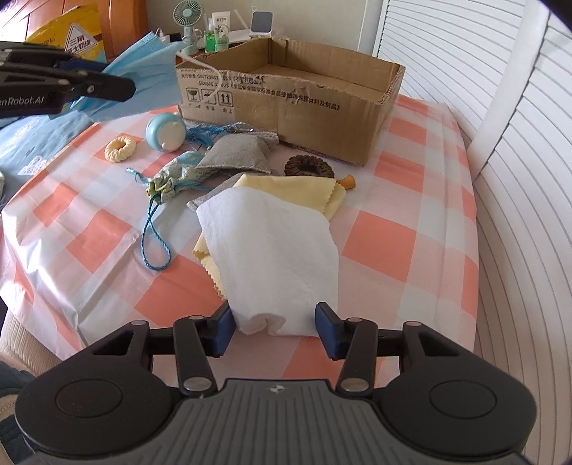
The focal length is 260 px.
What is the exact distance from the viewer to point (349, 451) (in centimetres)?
3.6

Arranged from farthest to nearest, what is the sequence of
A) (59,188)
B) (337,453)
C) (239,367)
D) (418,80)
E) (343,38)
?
(343,38), (418,80), (59,188), (239,367), (337,453)

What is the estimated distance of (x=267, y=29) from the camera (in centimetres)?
61.2

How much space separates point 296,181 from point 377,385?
160 millimetres

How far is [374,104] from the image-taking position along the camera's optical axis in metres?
0.197

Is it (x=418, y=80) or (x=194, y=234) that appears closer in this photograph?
(x=194, y=234)

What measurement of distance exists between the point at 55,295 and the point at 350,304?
240mm

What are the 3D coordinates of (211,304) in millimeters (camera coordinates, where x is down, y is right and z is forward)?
(40, -45, 175)

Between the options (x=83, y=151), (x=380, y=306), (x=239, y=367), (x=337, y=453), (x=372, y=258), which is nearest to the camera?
(x=337, y=453)

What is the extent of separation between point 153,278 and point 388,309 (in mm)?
174

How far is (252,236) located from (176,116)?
0.197m

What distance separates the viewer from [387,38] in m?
0.664

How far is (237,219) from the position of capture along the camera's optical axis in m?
0.151

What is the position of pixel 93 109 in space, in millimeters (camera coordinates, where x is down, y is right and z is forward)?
(-103, -140, 147)

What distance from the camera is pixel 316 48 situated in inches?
14.70

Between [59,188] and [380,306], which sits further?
[59,188]

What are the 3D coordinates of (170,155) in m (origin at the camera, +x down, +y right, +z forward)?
(-0.103, -0.121, 0.275)

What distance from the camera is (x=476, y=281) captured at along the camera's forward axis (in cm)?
19.0

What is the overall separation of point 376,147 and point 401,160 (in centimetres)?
3.4

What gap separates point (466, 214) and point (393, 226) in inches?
4.13

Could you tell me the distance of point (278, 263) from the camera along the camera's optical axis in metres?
0.149

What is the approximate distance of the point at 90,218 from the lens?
8.62 inches

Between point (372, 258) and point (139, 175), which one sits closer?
point (372, 258)
